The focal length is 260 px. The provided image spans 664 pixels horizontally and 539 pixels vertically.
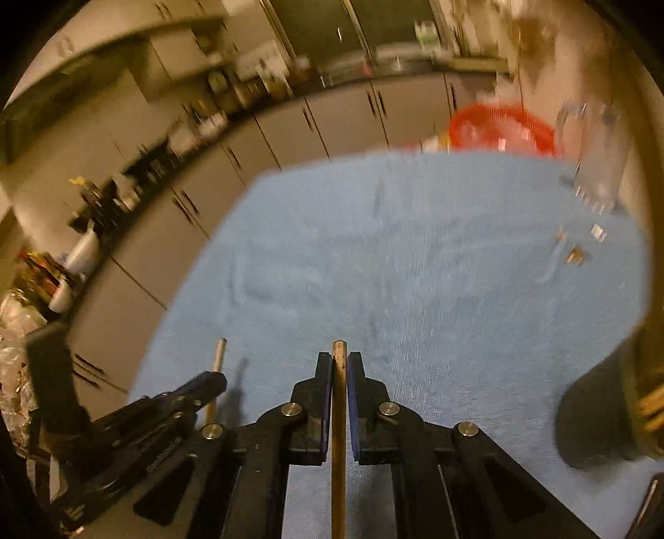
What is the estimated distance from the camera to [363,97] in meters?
1.008

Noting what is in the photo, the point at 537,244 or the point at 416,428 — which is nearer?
the point at 416,428

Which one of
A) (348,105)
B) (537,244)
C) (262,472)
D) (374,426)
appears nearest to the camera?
(262,472)

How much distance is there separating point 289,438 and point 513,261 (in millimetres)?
234

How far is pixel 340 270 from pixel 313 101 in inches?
51.55

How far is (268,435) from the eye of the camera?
0.065 metres

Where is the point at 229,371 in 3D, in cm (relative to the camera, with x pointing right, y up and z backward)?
(-10.2, -7.5, -22.2)

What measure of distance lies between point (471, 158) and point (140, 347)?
1.135 metres

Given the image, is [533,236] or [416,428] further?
[533,236]

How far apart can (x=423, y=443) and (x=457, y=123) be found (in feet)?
2.487

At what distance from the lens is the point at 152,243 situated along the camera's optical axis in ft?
2.596

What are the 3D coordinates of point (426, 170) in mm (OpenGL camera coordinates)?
(133, 179, -325)

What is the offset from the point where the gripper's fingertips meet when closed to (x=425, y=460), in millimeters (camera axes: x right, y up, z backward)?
(23, -9, 75)

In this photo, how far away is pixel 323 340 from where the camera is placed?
21.3cm

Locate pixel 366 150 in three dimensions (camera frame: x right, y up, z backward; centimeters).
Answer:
(17.2, 80.7, -127.8)

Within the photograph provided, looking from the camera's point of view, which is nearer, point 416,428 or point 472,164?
point 416,428

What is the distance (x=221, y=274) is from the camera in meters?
0.317

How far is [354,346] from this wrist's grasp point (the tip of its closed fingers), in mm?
73

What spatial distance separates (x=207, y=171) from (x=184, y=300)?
984mm

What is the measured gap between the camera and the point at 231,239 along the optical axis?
1.198 ft

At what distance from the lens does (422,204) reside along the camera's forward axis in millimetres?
280

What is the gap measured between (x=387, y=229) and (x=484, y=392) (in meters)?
0.191

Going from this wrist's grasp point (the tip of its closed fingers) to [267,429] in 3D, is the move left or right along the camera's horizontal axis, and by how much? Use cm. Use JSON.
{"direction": "left", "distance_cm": 2.2}

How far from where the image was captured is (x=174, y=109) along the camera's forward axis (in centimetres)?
113.2

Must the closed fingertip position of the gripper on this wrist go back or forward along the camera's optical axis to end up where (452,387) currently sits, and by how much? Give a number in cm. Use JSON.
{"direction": "forward", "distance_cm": 2.8}

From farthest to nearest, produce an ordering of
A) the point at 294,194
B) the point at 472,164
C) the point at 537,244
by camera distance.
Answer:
the point at 294,194, the point at 472,164, the point at 537,244

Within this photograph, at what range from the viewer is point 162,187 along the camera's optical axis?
79.5 centimetres
